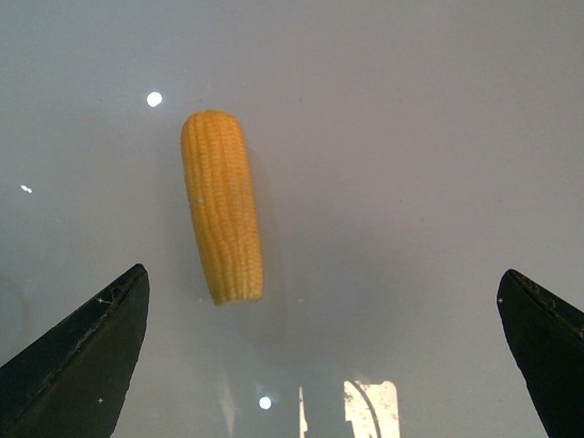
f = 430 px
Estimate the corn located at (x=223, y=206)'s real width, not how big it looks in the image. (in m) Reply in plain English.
Probably around 0.049 meters.
